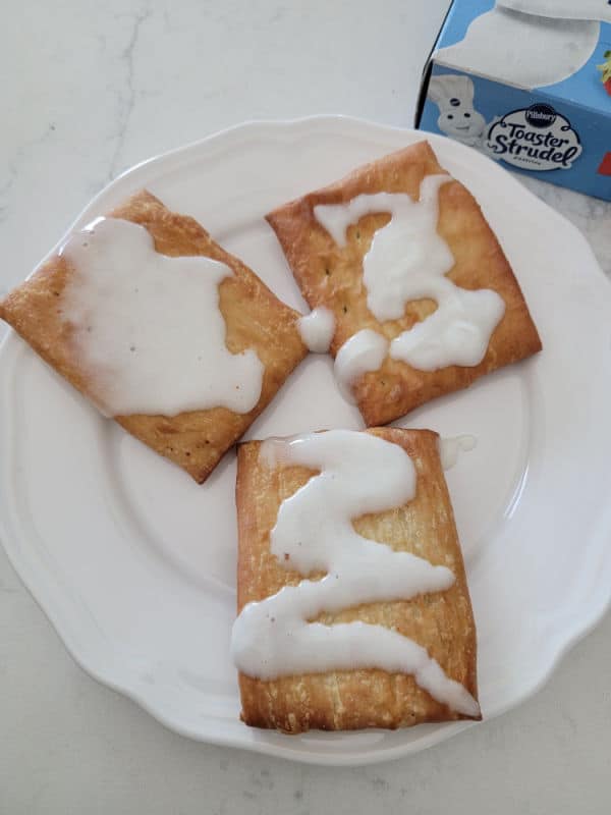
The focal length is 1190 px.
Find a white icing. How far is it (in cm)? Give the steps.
Pixel: (343, 566)
Edge pixels: (335, 430), (345, 668)
Span in the image = √((345 - 335)² + (668 - 430)²) = 238 px
Physical span ≈ 8.6 cm
Depth = focal length · physical span / span in the image = 1190 · 8.6 / 238 = 43.0 cm
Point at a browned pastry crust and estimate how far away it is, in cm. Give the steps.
Pixel: (404, 617)
Edge pixels: (365, 431), (368, 724)
Span in the image = √((368 - 365)² + (724 - 431)²) = 293 px
Physical span ≈ 10.5 cm
Depth = focal length · physical span / span in the image = 1190 · 10.5 / 293 = 42.6 cm
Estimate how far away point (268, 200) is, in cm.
48.6
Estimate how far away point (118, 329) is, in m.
0.45
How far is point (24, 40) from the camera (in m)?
0.54
